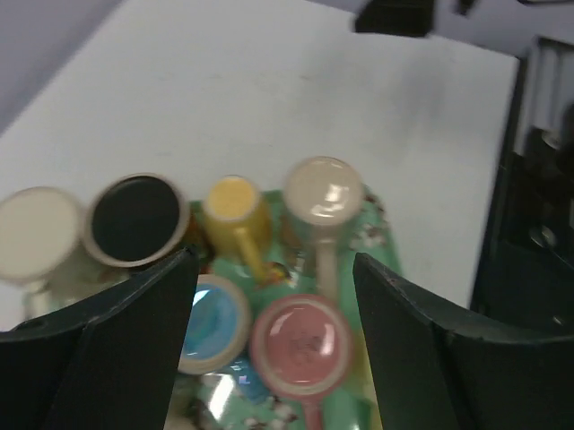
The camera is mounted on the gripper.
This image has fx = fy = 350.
If this photo were mirrored left-to-right, would the mug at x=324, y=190 then appear to the right of the pale yellow cup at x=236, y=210?
A: no
B: yes
-> A
After swapping the mug with the pale yellow cup, is the mug on the left or right side of the pale yellow cup, as seen by the camera?
A: left
B: right
-> A
